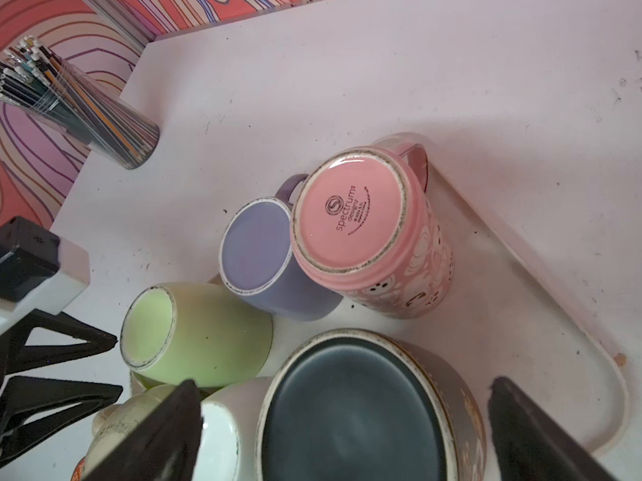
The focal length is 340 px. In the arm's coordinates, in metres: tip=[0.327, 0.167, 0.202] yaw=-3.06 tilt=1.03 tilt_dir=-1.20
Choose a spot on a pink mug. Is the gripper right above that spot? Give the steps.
Pink mug: at (370, 247)
Where the gripper would land: (405, 398)
Gap right in the image ≈ -0.011 m
Gap up in the image ≈ 0.067 m
Image right, in the arm's axes = (cos(yaw), sin(yaw)) = (cos(-3.06), sin(-3.06)) = (-0.997, -0.082)
Image up, in the arm's axes = (-sin(yaw), cos(yaw)) = (0.082, -0.997)
Move = gap right × image right + gap up × image up = -0.011 × (-0.997, -0.082) + 0.067 × (0.082, -0.997) = (0.016, -0.066) m
Target = tip + move = (0.327, 0.167) + (0.016, -0.066) = (0.343, 0.101) m
Length of the move = √(0.016² + (-0.066)²) = 0.068 m
Lined up (within 0.02 m)? 0.068 ≥ 0.02, so no
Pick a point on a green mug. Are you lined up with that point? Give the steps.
Green mug: at (191, 334)
Where the gripper would land: (405, 398)
Gap right in the image ≈ -0.164 m
Gap up in the image ≈ 0.042 m
Image right, in the arm's axes = (cos(yaw), sin(yaw)) = (cos(-3.06), sin(-3.06)) = (-0.997, -0.082)
Image up, in the arm's axes = (-sin(yaw), cos(yaw)) = (0.082, -0.997)
Move = gap right × image right + gap up × image up = -0.164 × (-0.997, -0.082) + 0.042 × (0.082, -0.997) = (0.167, -0.028) m
Target = tip + move = (0.327, 0.167) + (0.167, -0.028) = (0.494, 0.139) m
Length of the move = √(0.167² + (-0.028)²) = 0.169 m
Lined up (within 0.02 m)? 0.169 ≥ 0.02, so no
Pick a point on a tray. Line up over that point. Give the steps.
Tray: at (502, 327)
Where the gripper would land: (405, 398)
Gap right in the image ≈ 0.047 m
Gap up in the image ≈ 0.042 m
Image right, in the arm's axes = (cos(yaw), sin(yaw)) = (cos(-3.06), sin(-3.06)) = (-0.997, -0.082)
Image up, in the arm's axes = (-sin(yaw), cos(yaw)) = (0.082, -0.997)
Move = gap right × image right + gap up × image up = 0.047 × (-0.997, -0.082) + 0.042 × (0.082, -0.997) = (-0.043, -0.046) m
Target = tip + move = (0.327, 0.167) + (-0.043, -0.046) = (0.284, 0.121) m
Length of the move = √((-0.043)² + (-0.046)²) = 0.063 m
Lined up already (within 0.02 m)? 0.063 ≥ 0.02, so no
